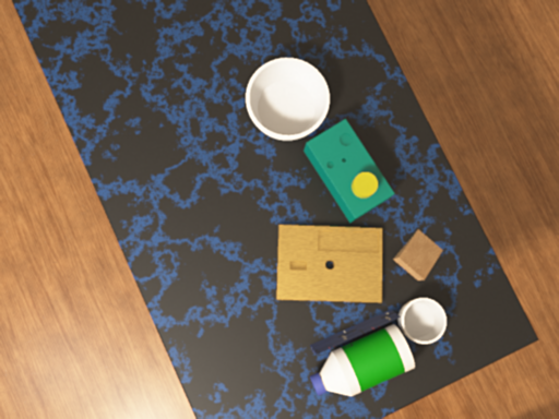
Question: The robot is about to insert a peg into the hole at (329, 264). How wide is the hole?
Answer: 0.014 m

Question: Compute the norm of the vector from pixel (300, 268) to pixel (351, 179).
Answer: 0.155 m

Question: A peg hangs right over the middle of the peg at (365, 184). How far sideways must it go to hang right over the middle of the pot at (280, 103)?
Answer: 0.172 m

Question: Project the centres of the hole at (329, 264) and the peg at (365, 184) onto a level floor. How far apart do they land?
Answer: 0.121 m

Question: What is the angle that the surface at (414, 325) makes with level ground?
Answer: 0 deg

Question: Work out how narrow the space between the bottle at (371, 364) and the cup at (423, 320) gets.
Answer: 0.008 m

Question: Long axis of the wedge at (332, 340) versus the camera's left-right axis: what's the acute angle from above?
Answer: 23 deg

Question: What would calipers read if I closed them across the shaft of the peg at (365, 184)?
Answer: 0.035 m

